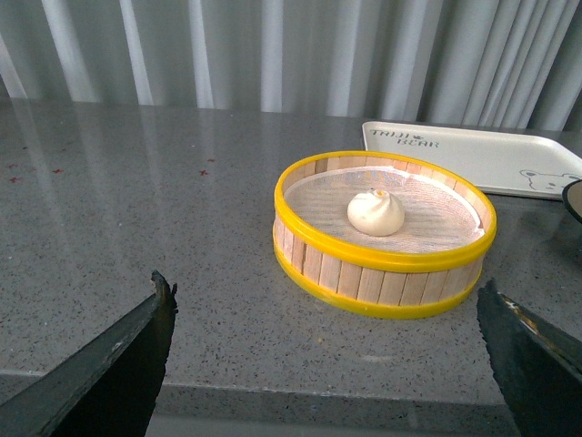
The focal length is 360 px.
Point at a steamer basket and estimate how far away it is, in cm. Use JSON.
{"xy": [375, 282], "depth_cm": 29.2}
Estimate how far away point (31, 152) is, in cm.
56.9
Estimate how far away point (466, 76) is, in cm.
74.5
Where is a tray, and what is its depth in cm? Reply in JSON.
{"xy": [526, 166], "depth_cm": 63.0}
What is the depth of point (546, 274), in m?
0.375
